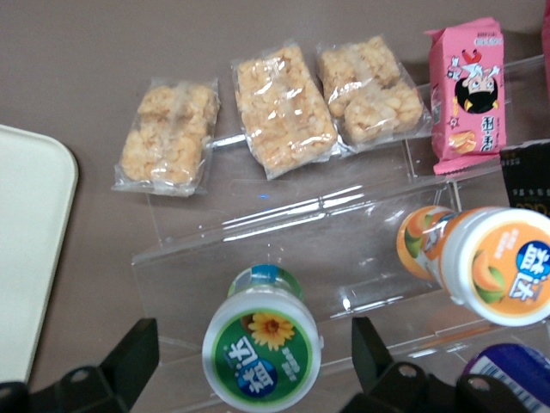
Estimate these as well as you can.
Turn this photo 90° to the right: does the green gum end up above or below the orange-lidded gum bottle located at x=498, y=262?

above

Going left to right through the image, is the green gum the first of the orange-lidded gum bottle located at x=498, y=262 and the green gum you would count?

yes

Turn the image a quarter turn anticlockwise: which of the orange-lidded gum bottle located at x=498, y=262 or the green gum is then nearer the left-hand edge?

the orange-lidded gum bottle

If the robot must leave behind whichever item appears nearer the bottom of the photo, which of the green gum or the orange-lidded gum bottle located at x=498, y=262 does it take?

the orange-lidded gum bottle

